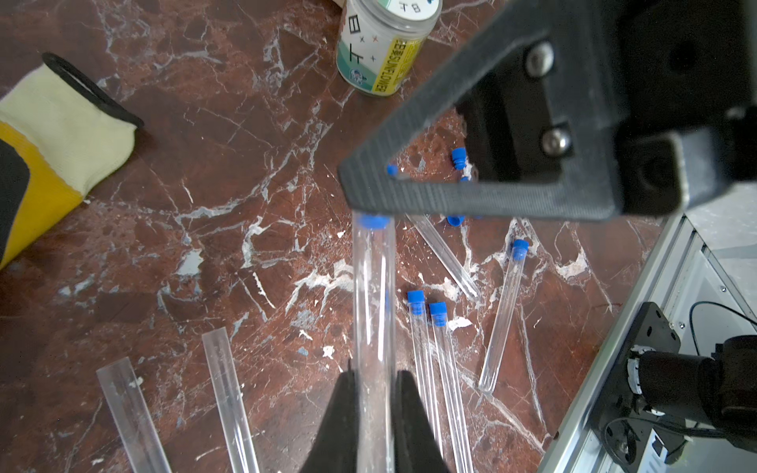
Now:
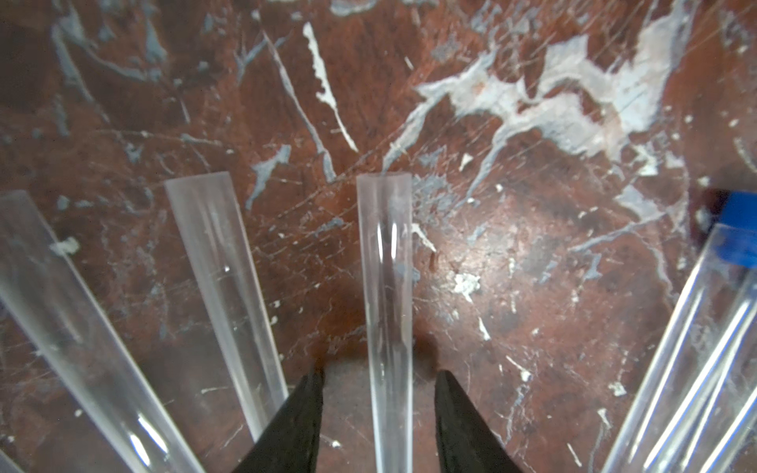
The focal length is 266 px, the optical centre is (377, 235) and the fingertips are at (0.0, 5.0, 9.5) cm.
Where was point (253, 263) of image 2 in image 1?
[232, 365]
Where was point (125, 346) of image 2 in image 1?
[157, 435]
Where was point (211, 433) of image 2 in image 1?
out of view
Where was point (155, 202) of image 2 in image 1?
[187, 349]
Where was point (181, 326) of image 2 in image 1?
[190, 414]
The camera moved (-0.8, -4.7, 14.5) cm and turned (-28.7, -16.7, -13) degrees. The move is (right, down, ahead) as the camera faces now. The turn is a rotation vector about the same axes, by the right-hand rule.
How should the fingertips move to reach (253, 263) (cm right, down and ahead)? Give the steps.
In image 1: (232, 365)
Lens distortion: small
Corrected for the turn = (232, 365) rotated by (28.7, 16.7, 13) degrees = (322, 196)
Disparity in x = 322 − 253 = 69 px
Pixels from centre = 322 − 377 = -55 px
Depth = (focal length × move right − pixels from centre × move ahead) / disparity = (266 × (-0.8) − (-55) × 14.5) / 69 = (-212.8 − (-797.5)) / 69 = 584.7 / 69 = 8.5 cm
Right of the camera = (x − centre x) × depth / focal length = (253 − 377) × 8.5 / 266 = -4.0 cm
Down from the camera = (y − centre y) × depth / focal length = (263 − 235) × 8.5 / 266 = 0.9 cm
Offset = (right, down, depth) − fingertips = (-4.0, 0.9, 8.5) − (0.0, 5.0, 9.5) = (-4.0, -4.1, -1.0) cm
Between the fingers? no
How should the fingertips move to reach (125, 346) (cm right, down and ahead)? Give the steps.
In image 1: (157, 435)
Lens distortion: small
Corrected for the turn = (157, 435) rotated by (28.7, 16.7, 13) degrees = (272, 229)
Disparity in x = 272 − 125 = 147 px
Pixels from centre = 272 − 377 = -105 px
Depth = (focal length × move right − pixels from centre × move ahead) / disparity = (266 × (-0.8) − (-105) × 14.5) / 147 = (-212.8 − (-1522.5)) / 147 = 1309.7 / 147 = 8.9 cm
Right of the camera ≈ -8.5 cm
Down from the camera ≈ 3.5 cm
Offset = (right, down, depth) − fingertips = (-8.5, 3.5, 8.9) − (0.0, 5.0, 9.5) = (-8.5, -1.5, -0.6) cm
Between the fingers? no
